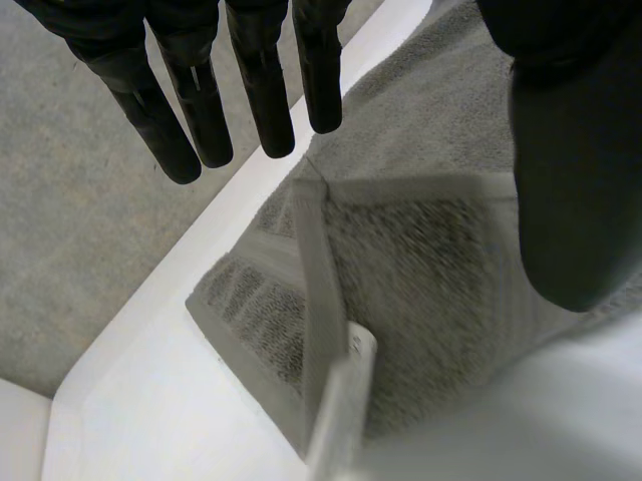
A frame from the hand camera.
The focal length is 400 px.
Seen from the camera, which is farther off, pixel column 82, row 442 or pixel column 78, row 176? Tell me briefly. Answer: Pixel column 78, row 176 is further.
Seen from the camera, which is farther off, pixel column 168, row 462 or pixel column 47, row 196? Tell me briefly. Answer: Pixel column 47, row 196 is further.
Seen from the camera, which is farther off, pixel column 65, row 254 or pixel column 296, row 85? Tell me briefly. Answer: Pixel column 296, row 85 is further.
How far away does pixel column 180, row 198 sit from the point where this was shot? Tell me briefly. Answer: It's 0.625m away.
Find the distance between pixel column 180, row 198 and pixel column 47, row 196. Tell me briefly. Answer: Looks like 0.176m.
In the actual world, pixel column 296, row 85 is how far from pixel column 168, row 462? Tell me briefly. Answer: ~0.612m
